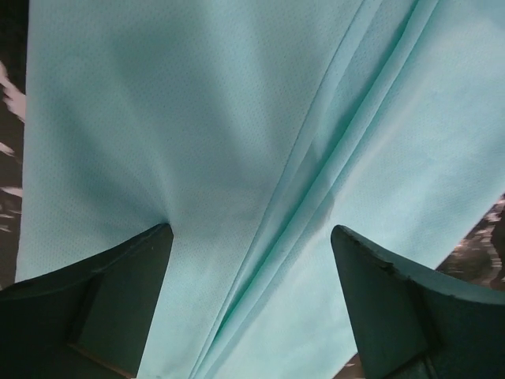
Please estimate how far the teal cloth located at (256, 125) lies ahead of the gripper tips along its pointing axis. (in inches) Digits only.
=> 1
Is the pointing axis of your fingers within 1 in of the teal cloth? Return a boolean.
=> false
